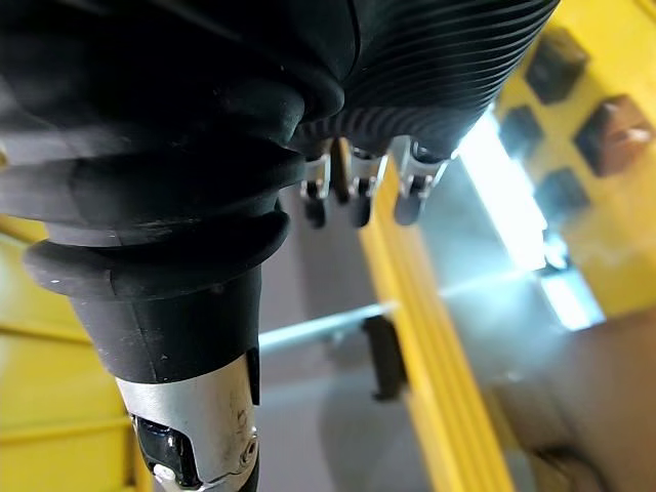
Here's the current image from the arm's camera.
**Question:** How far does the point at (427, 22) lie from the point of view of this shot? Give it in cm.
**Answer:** It's roughly 6.4 cm from the lens.

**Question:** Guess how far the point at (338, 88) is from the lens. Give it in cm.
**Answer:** It's roughly 6.6 cm from the lens.

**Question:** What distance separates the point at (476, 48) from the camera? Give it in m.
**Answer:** 0.070 m from the camera.

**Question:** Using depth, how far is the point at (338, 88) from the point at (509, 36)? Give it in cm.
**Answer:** About 4.0 cm, straight-line.

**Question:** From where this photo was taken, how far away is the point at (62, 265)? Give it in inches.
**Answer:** It's about 2.1 in away.

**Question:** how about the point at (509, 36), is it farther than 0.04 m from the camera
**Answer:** Yes.

